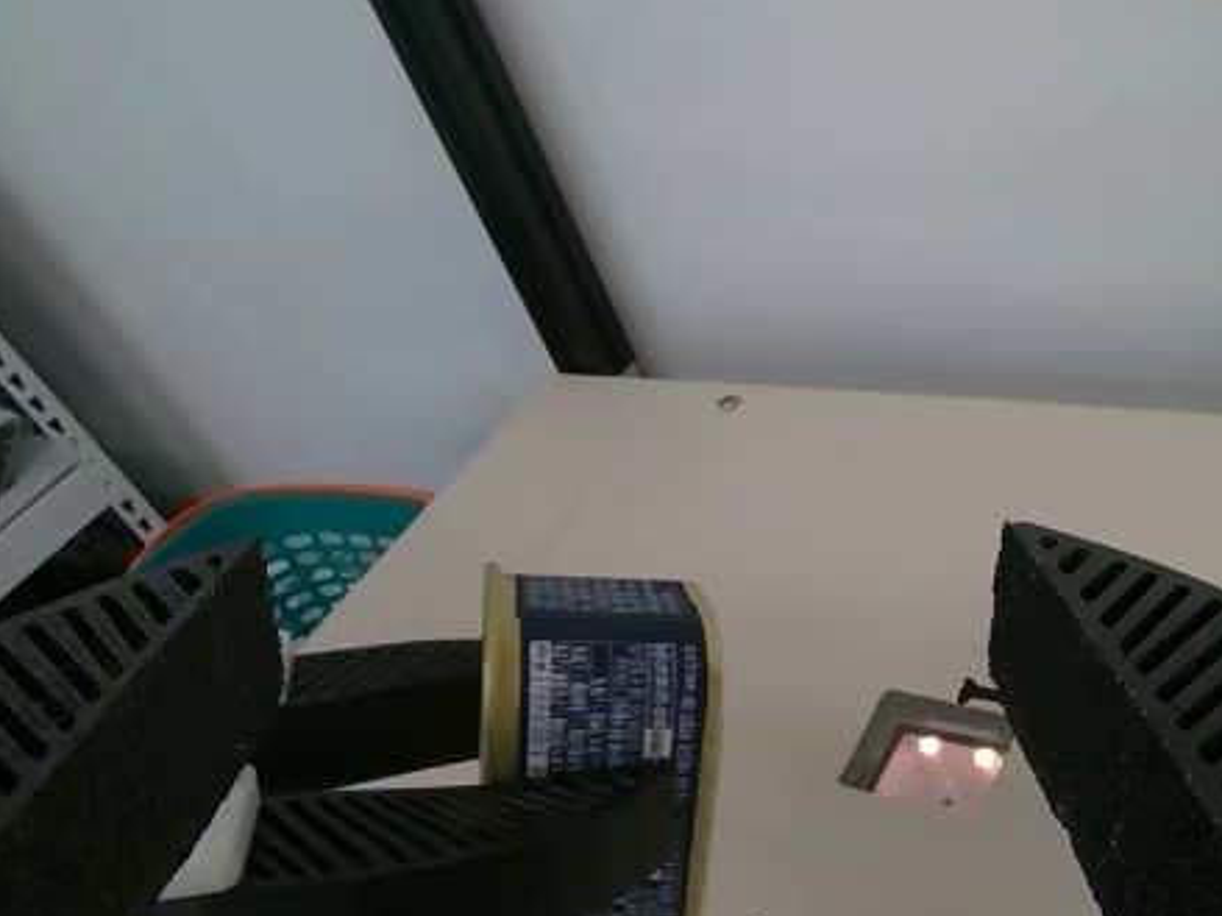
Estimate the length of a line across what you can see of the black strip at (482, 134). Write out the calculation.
True size ≈ 5.6 cm
Endpoints: (448, 152), (525, 113)
Size in pixels = √((525 - 448)² + (152 - 113)²) = 86 px
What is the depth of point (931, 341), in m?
0.645
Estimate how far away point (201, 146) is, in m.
0.887
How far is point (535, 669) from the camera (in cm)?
22.3
